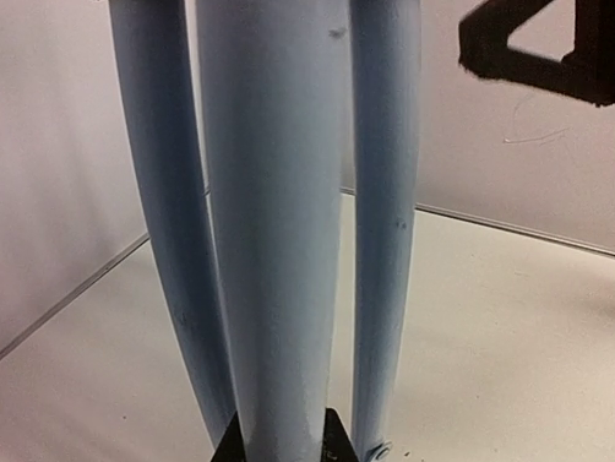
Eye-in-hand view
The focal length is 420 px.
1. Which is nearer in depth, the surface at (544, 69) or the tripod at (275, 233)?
The tripod at (275, 233) is nearer.
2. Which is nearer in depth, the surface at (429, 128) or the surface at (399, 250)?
The surface at (399, 250) is nearer.
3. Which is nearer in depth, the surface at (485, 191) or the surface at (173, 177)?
The surface at (173, 177) is nearer.
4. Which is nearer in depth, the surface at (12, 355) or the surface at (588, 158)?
The surface at (12, 355) is nearer.
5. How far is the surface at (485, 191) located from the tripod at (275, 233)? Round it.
Best guess: 60 centimetres.
